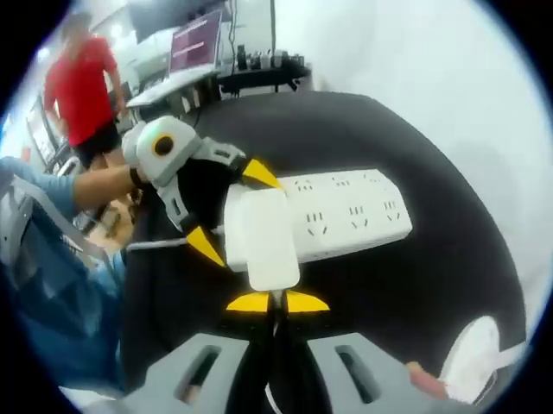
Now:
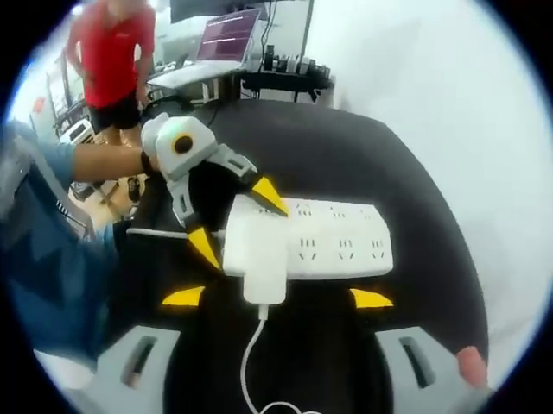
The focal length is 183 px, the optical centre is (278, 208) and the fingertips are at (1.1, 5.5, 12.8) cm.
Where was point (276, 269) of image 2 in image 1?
[284, 251]
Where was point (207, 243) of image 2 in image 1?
[207, 242]
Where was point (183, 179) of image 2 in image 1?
[172, 183]
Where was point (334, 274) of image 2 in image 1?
[352, 246]
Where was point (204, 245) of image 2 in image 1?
[204, 245]
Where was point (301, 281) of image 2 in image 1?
[317, 261]
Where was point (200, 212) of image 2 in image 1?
[195, 212]
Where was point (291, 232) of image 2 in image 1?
[294, 209]
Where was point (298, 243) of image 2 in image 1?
[304, 220]
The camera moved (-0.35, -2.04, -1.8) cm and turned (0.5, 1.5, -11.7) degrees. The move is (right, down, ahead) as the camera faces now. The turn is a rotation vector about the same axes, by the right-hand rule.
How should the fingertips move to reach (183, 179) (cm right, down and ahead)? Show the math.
In image 1: (172, 183)
Lens distortion: too large to triangulate
Estimated depth ≈ 20.5 cm
Right of the camera ≈ -11.8 cm
Down from the camera ≈ -3.6 cm
Offset = (right, down, depth) − fingertips = (-11.8, -3.6, 20.5) − (1.1, 5.5, 12.8) = (-12.9, -9.1, 7.7) cm
Between the fingers? no
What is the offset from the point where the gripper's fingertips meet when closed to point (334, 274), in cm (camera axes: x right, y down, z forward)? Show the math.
In image 1: (352, 246)
Lens distortion: too large to triangulate
Estimated depth ≈ 18.2 cm
Right of the camera ≈ 6.1 cm
Down from the camera ≈ 7.1 cm
Offset = (right, down, depth) − fingertips = (6.1, 7.1, 18.2) − (1.1, 5.5, 12.8) = (5.0, 1.6, 5.4) cm
Between the fingers? no
